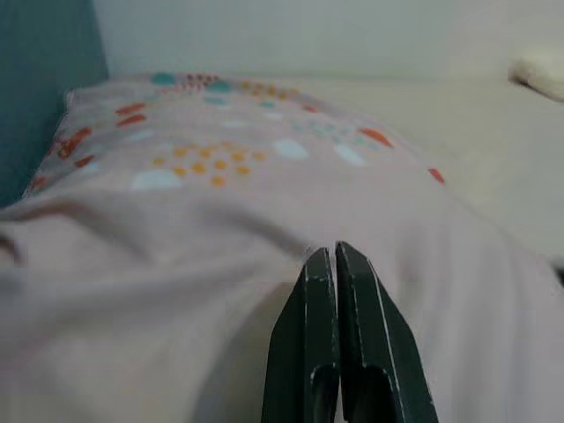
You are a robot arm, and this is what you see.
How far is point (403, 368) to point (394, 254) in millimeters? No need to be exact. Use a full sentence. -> A string stretched from point (403, 368) to point (394, 254) would measure 88 mm.
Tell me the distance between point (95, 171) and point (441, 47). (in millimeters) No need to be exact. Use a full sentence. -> A string stretched from point (95, 171) to point (441, 47) would measure 967 mm.
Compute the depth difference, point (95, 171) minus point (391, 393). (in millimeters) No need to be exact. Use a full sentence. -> From the camera, point (95, 171) is more distant than point (391, 393) by 100 mm.
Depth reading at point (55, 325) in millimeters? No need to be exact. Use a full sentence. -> Relative to the camera, point (55, 325) sits at a depth of 103 mm.
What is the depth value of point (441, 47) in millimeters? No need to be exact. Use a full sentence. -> From the viewpoint of this photo, point (441, 47) is 901 mm away.
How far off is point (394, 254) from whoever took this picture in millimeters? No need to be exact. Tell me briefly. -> The depth of point (394, 254) is 152 mm.
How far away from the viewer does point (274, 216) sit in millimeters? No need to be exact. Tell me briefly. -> From the lens, point (274, 216) is about 150 mm away.
